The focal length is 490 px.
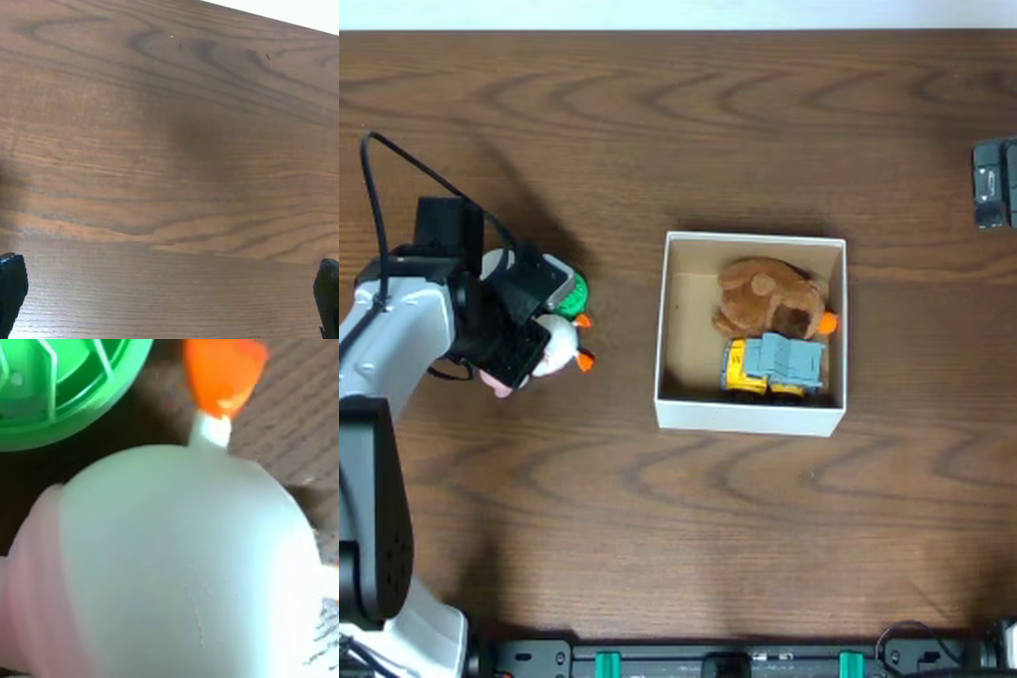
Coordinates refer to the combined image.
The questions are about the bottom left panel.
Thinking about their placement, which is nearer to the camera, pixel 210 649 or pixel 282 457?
pixel 210 649

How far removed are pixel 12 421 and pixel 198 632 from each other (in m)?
0.044

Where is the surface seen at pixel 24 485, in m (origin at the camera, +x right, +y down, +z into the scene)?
(-0.031, -0.005, 0.102)

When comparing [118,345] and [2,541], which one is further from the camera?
[2,541]

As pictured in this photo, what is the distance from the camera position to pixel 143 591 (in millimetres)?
65

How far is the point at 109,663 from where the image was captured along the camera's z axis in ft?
0.211

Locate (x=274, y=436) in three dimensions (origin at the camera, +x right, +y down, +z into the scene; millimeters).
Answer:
(23, -16, 113)

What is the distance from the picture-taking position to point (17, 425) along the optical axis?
0.078m

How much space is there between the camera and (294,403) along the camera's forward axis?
11.4 centimetres

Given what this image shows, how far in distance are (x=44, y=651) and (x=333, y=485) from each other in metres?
0.079

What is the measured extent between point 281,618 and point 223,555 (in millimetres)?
12

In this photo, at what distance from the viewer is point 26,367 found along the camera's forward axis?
3.00 inches

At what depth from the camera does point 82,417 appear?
0.081 m

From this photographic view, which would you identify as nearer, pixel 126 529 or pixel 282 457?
pixel 126 529

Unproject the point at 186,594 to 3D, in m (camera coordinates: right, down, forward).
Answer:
(0.002, 0.012, 0.066)

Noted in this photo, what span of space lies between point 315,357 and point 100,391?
0.184 feet

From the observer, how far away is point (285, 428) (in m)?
0.114

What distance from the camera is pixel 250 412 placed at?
0.112 metres

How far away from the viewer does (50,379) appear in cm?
7.7

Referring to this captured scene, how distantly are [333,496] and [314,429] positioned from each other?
0.016m
